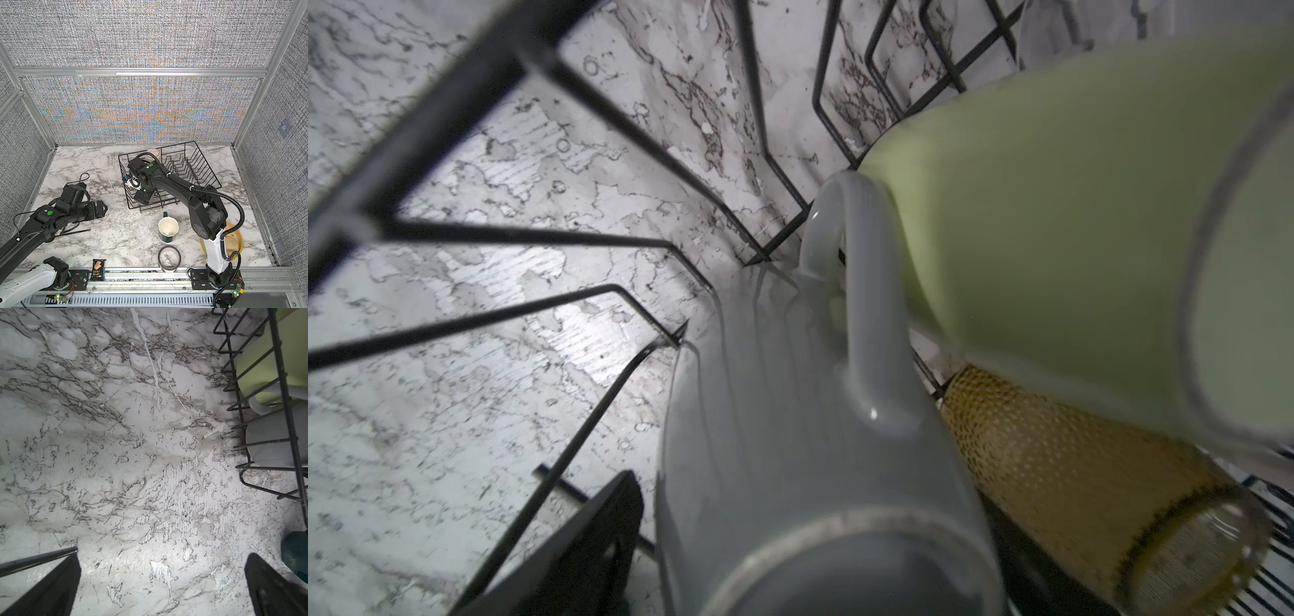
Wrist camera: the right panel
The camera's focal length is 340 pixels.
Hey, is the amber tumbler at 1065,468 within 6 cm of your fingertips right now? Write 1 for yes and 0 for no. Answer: 0
